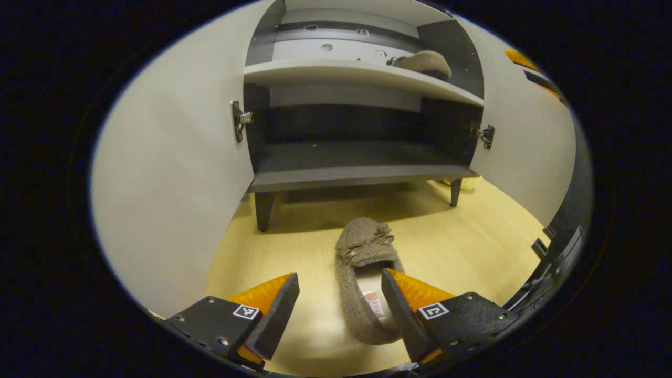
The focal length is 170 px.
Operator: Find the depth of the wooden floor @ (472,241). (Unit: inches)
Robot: 10.9 in.
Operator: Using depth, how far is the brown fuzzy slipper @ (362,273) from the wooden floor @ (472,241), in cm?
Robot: They're about 27.8 cm apart.
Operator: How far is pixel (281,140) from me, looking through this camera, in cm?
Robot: It's roughly 44.5 cm from the lens.
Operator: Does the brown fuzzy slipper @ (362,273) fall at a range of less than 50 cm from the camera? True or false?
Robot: True
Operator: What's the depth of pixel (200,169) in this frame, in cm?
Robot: 12.1 cm, roughly.
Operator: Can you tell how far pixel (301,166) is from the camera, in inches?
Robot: That's 11.8 in.
